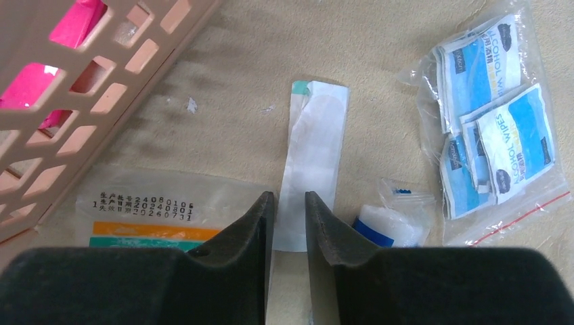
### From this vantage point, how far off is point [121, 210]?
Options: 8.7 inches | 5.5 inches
5.5 inches

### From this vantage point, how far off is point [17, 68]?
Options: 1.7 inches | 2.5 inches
2.5 inches

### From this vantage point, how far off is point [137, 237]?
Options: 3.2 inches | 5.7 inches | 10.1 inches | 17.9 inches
5.7 inches

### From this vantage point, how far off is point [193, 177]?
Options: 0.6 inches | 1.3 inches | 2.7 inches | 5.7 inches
5.7 inches

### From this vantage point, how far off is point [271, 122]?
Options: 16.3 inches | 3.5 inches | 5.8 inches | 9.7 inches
5.8 inches

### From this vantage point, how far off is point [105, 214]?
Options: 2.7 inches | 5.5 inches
5.5 inches

